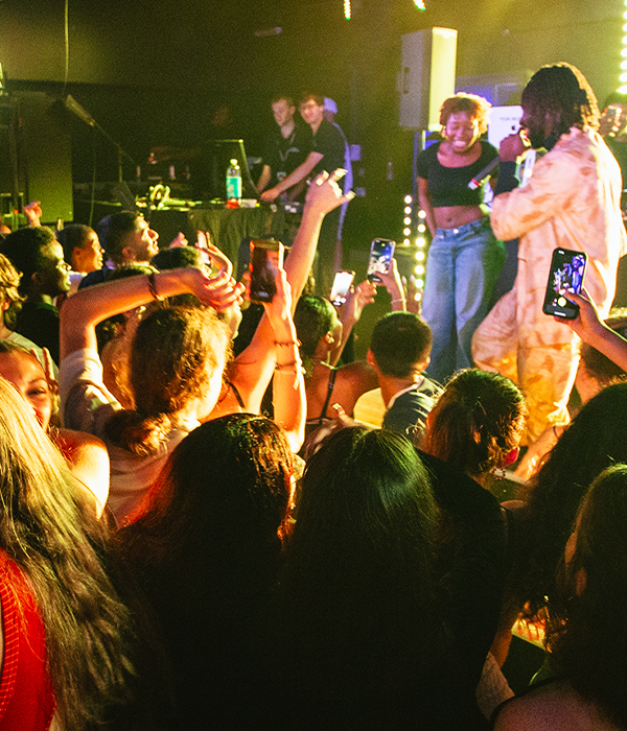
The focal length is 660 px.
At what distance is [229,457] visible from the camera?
1.01 meters

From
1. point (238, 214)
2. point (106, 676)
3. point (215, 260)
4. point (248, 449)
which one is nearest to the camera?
point (106, 676)

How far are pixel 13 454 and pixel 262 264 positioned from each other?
109cm

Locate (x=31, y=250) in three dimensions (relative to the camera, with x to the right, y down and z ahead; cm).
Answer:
(-117, -48, 273)

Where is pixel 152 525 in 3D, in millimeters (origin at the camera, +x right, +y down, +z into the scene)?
(-253, 251, 1034)

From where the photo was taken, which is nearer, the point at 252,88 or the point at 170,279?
the point at 170,279

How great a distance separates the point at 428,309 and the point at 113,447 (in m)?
2.95

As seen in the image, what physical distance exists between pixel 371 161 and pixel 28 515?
21.8 ft

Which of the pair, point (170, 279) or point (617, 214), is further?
point (617, 214)

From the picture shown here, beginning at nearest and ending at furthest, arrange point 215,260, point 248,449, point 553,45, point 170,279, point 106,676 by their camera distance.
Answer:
point 106,676 < point 248,449 < point 170,279 < point 215,260 < point 553,45

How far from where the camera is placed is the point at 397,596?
0.90m

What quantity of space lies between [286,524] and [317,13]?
826cm

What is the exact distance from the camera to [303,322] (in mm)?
2309

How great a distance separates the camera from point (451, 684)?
0.92 meters

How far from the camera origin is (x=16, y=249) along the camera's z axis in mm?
2732

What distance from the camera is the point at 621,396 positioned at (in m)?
1.40

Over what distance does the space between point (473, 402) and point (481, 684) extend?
2.00 ft

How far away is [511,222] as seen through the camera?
2.85m

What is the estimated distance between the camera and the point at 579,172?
2650 millimetres

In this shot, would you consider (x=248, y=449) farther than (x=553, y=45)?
No

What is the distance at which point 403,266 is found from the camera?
5.19 metres

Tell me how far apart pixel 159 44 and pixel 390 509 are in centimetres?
826

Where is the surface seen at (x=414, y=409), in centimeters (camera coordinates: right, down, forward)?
(30, 13, 194)
